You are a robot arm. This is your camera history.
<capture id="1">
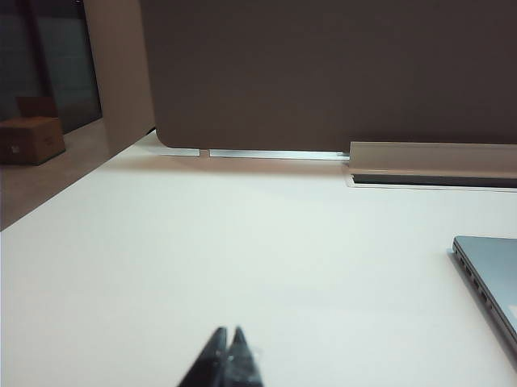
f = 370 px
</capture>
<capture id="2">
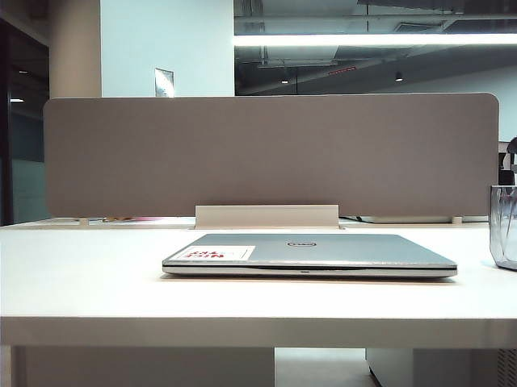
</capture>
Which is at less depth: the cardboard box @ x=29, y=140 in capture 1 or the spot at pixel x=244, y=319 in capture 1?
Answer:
the spot at pixel x=244, y=319 in capture 1
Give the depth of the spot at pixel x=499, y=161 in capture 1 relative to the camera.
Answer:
72 cm
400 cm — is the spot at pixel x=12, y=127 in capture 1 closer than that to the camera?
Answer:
yes
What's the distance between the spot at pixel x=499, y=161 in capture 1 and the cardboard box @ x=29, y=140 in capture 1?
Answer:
293 cm
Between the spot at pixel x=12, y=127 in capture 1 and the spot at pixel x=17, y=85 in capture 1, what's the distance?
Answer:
65 cm
